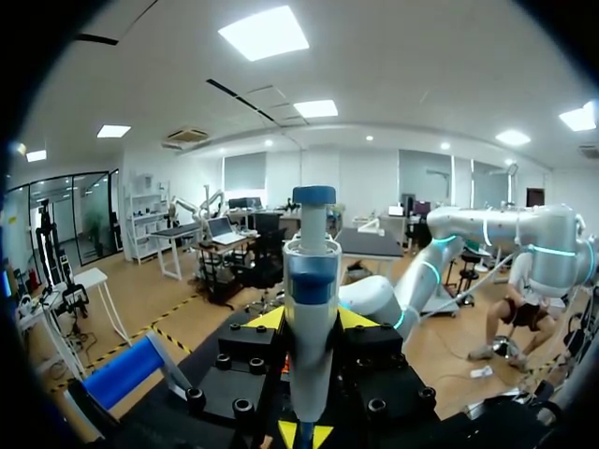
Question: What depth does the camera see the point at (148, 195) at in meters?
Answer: 3.36

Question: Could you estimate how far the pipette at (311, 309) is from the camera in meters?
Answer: 0.08

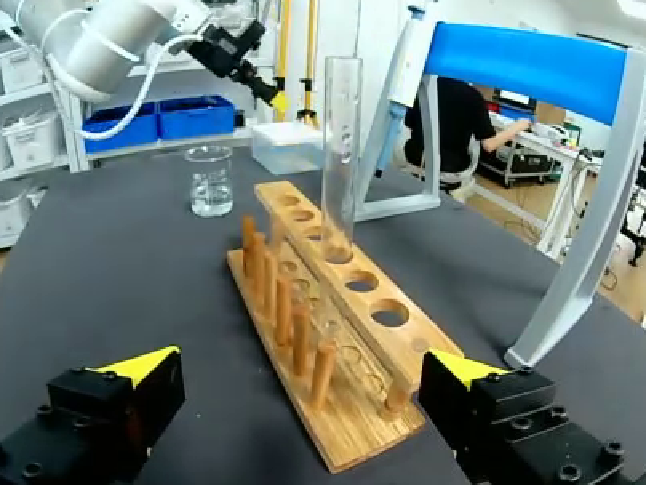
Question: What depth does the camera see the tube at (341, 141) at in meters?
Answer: 0.18

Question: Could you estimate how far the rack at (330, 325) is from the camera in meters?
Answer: 0.26

